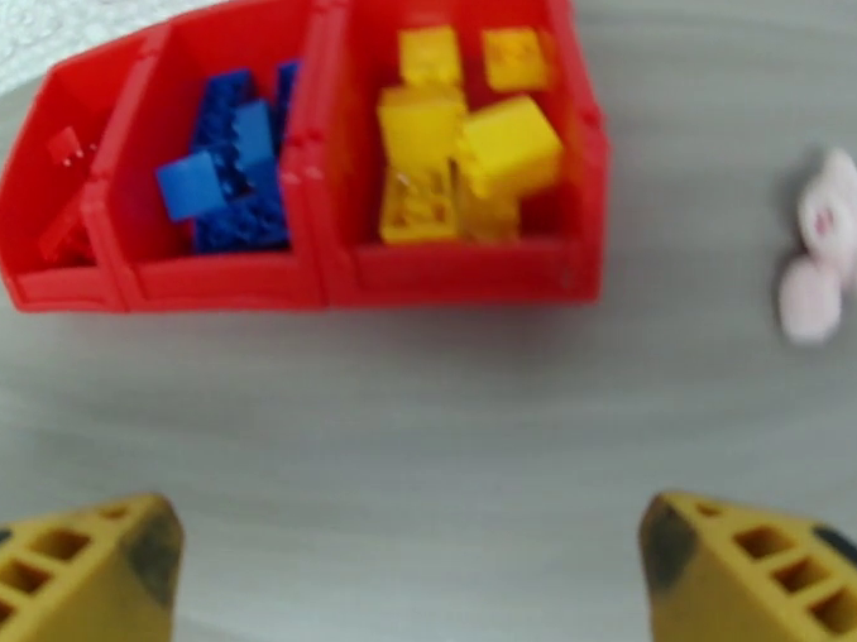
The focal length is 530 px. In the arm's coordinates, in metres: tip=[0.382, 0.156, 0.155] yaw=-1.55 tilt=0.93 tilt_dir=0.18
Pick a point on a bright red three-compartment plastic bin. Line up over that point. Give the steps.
Bright red three-compartment plastic bin: pixel (124, 95)
Spot straight below the gripper: (488, 513)
Error right in the picture ≈ -0.185 m
Error up in the picture ≈ 0.210 m
Picture right, in the arm's axes = (cos(yaw), sin(yaw)) = (cos(-1.55), sin(-1.55)) = (0.021, -1.000)
Picture up, in the arm's axes = (-sin(yaw), cos(yaw)) = (1.000, 0.021)
Move = error right × picture right + error up × picture up = -0.185 × (0.021, -1.000) + 0.210 × (1.000, 0.021) = (0.206, 0.189) m
Goal = tip + move = (0.382, 0.156) + (0.206, 0.189) = (0.588, 0.345) m
Length of the move = √(0.206² + 0.189²) = 0.280 m
Lined up to begin with (within 0.02 m)? 0.280 ≥ 0.02, so no
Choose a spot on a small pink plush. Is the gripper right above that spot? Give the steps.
Small pink plush: pixel (855, 236)
Spot straight below the gripper: (488, 513)
Error right in the picture ≈ 0.198 m
Error up in the picture ≈ 0.099 m
Picture right, in the arm's axes = (cos(yaw), sin(yaw)) = (cos(-1.55), sin(-1.55)) = (0.021, -1.000)
Picture up, in the arm's axes = (-sin(yaw), cos(yaw)) = (1.000, 0.021)
Move = error right × picture right + error up × picture up = 0.198 × (0.021, -1.000) + 0.099 × (1.000, 0.021) = (0.103, -0.196) m
Goal = tip + move = (0.382, 0.156) + (0.103, -0.196) = (0.485, -0.040) m
Length of the move = √(0.103² + (-0.196)²) = 0.221 m
Lined up (within 0.02 m)? 0.221 ≥ 0.02, so no
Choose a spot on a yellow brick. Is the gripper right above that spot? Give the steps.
Yellow brick: pixel (510, 149)
Spot straight below the gripper: (488, 513)
Error right in the picture ≈ 0.022 m
Error up in the picture ≈ 0.152 m
Picture right, in the arm's axes = (cos(yaw), sin(yaw)) = (cos(-1.55), sin(-1.55)) = (0.021, -1.000)
Picture up, in the arm's axes = (-sin(yaw), cos(yaw)) = (1.000, 0.021)
Move = error right × picture right + error up × picture up = 0.022 × (0.021, -1.000) + 0.152 × (1.000, 0.021) = (0.152, -0.019) m
Goal = tip + move = (0.382, 0.156) + (0.152, -0.019) = (0.534, 0.137) m
Length of the move = √(0.152² + (-0.019)²) = 0.153 m
Lined up (within 0.02 m)? 0.153 ≥ 0.02, so no
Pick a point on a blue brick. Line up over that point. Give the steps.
Blue brick: pixel (191, 186)
Spot straight below the gripper: (488, 513)
Error right in the picture ≈ -0.149 m
Error up in the picture ≈ 0.164 m
Picture right, in the arm's axes = (cos(yaw), sin(yaw)) = (cos(-1.55), sin(-1.55)) = (0.021, -1.000)
Picture up, in the arm's axes = (-sin(yaw), cos(yaw)) = (1.000, 0.021)
Move = error right × picture right + error up × picture up = -0.149 × (0.021, -1.000) + 0.164 × (1.000, 0.021) = (0.161, 0.152) m
Goal = tip + move = (0.382, 0.156) + (0.161, 0.152) = (0.543, 0.308) m
Length of the move = √(0.161² + 0.152²) = 0.221 m
Lined up to begin with (within 0.02 m)? 0.221 ≥ 0.02, so no
